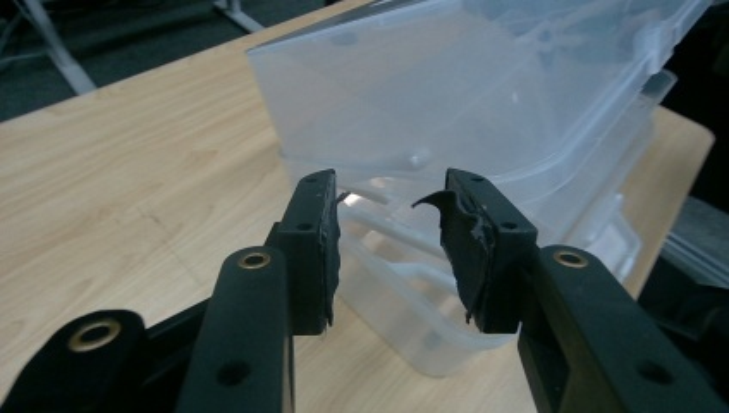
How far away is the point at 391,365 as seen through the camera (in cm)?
29.3

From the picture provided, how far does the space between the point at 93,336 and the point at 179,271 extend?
290 mm

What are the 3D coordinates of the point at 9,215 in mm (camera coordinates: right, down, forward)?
(-324, 8, 338)

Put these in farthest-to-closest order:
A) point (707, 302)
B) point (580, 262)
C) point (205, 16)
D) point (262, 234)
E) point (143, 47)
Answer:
point (205, 16) → point (143, 47) → point (707, 302) → point (262, 234) → point (580, 262)

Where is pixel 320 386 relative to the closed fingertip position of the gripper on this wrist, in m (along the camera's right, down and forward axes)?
(-0.042, 0.127, 0.165)

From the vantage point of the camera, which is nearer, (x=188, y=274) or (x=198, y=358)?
(x=198, y=358)

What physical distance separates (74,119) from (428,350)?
451 millimetres

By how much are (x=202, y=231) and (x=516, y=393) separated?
30.3 cm

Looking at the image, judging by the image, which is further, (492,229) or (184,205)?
(184,205)

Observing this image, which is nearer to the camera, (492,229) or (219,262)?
(492,229)

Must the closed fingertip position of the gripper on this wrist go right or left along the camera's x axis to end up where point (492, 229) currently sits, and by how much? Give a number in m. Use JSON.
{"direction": "right", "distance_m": 0.018}

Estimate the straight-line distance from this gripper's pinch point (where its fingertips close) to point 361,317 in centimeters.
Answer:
21.8

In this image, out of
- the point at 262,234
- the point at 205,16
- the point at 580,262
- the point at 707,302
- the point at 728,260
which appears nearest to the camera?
the point at 580,262

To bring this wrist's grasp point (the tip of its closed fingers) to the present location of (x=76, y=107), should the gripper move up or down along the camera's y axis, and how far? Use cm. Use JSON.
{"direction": "up", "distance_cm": 12.3}

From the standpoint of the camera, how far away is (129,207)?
0.357m

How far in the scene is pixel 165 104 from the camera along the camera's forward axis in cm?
45.1

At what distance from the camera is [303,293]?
0.080 m

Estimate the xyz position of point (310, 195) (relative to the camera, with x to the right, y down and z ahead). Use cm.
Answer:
(-1.4, -0.3, 9.8)

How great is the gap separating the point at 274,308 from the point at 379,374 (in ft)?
0.836

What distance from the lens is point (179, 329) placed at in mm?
66

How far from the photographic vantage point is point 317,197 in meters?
0.097

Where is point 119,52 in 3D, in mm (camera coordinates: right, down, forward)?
(-1037, -653, 1566)

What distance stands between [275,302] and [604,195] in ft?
1.010

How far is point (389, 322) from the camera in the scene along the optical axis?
0.970 ft

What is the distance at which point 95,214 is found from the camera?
0.348 meters

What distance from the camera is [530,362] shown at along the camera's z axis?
2.84 inches

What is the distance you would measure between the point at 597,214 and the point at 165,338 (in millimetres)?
301
